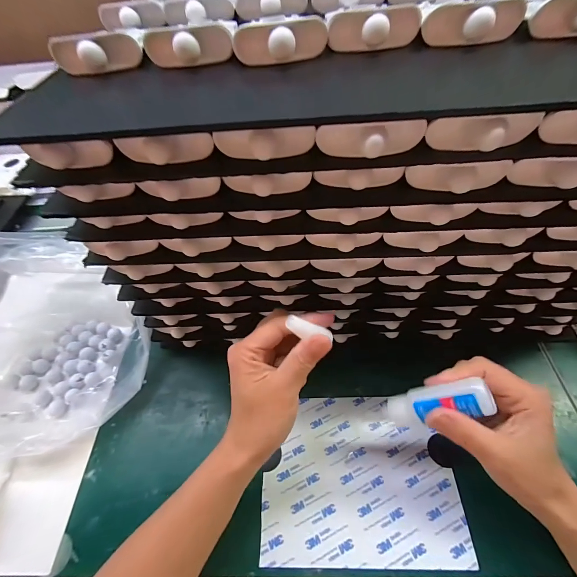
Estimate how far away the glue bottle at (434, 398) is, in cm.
23.2
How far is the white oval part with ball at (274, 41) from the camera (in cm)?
19.0
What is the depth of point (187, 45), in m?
0.19
